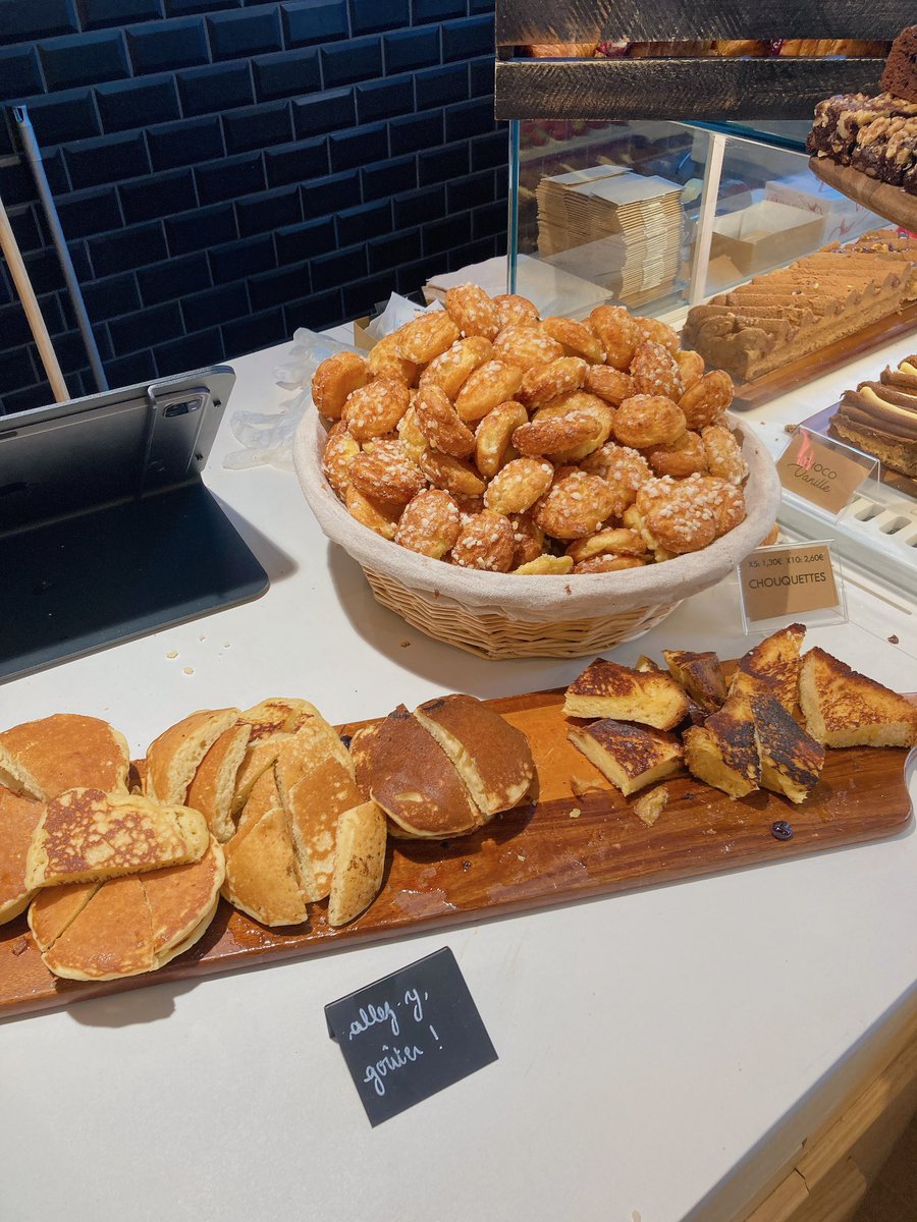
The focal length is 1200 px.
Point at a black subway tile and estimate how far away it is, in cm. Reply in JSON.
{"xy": [84, 59], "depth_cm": 177.0}
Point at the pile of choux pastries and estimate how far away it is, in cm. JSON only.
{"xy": [532, 439], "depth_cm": 97.7}
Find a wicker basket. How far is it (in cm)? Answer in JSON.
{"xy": [532, 599], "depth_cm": 93.2}
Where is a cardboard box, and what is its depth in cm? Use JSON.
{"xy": [765, 236], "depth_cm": 143.1}
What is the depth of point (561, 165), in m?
1.390
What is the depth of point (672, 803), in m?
0.944
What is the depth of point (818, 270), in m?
1.455
